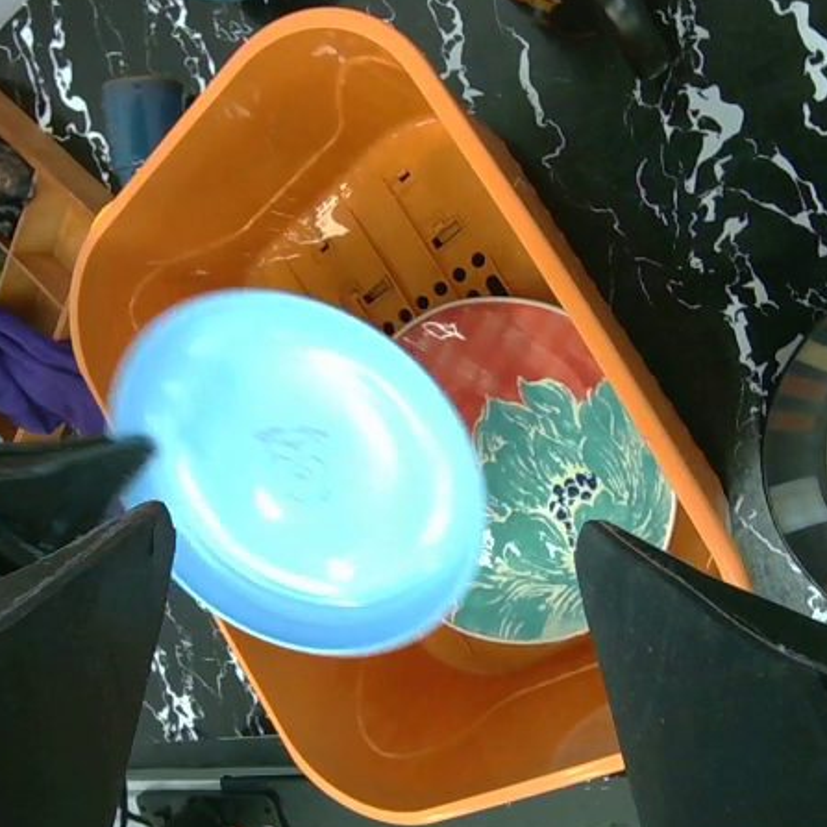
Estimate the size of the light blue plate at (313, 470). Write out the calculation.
Actual span: about 19.8 cm
Edge pixels: (132, 348), (461, 595)
Apparent span = sqrt((461 - 132)^2 + (595 - 348)^2) = 411 px
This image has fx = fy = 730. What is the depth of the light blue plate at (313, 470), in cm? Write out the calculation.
Distance = focal length * actual span / apparent span = 730 * 19.8 / 411 = 35.2 cm
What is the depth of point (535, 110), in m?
0.450
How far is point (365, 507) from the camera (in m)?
0.366
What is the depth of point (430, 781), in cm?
40.5
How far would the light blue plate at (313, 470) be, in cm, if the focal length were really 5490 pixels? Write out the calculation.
Distance = focal length * actual span / apparent span = 5490 * 19.8 / 411 = 264.5 cm
